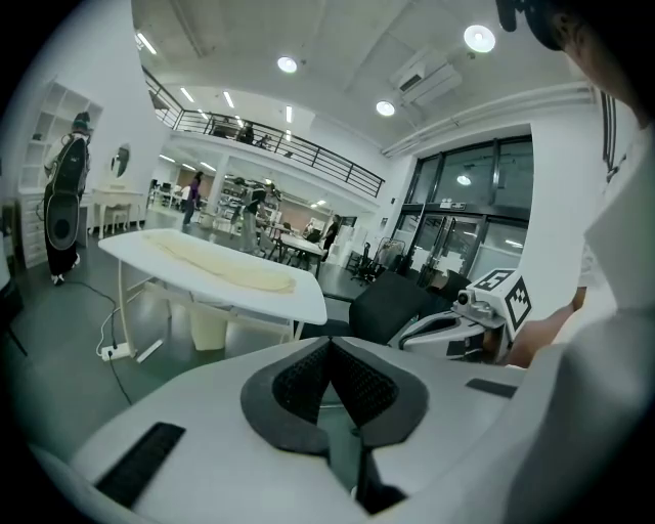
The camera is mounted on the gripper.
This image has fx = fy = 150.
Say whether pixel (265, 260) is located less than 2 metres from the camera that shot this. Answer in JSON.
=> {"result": true}
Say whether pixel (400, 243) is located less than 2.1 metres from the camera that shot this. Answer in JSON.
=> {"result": false}
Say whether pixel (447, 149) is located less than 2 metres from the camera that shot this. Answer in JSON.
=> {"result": false}
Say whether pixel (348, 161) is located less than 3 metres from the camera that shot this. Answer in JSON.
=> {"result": false}
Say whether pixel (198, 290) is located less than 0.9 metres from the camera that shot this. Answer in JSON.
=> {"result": true}
